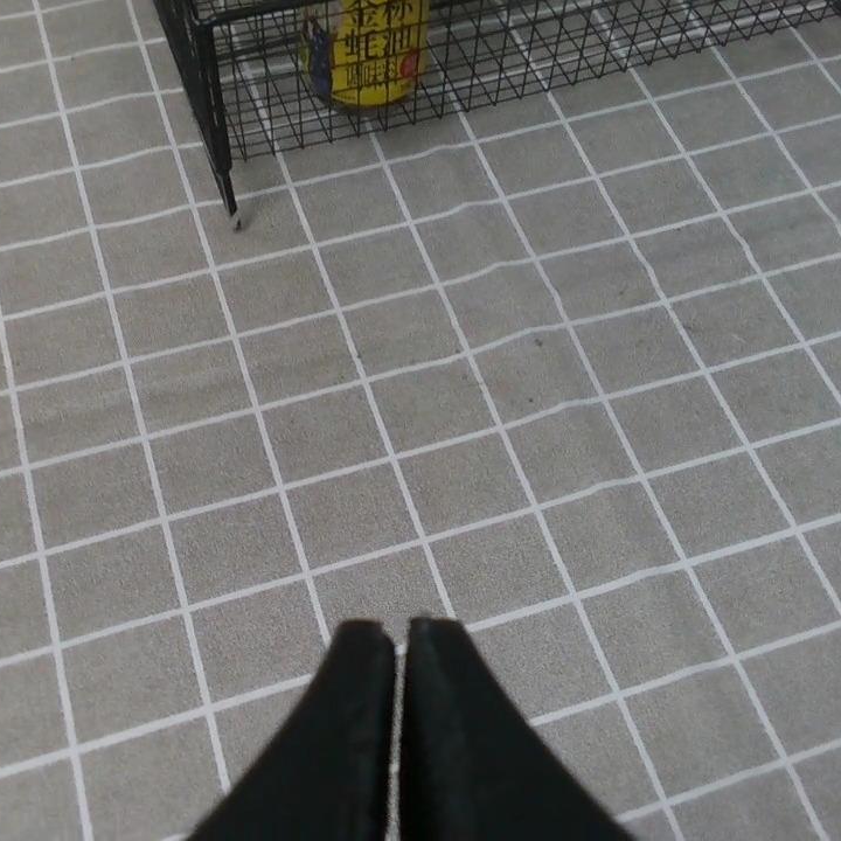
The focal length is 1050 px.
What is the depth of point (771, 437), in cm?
44.4
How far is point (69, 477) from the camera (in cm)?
42.9
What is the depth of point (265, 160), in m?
0.519
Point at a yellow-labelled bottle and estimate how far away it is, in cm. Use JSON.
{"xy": [368, 51], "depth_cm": 44.7}
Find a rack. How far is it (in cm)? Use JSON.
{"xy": [208, 105], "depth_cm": 42.9}
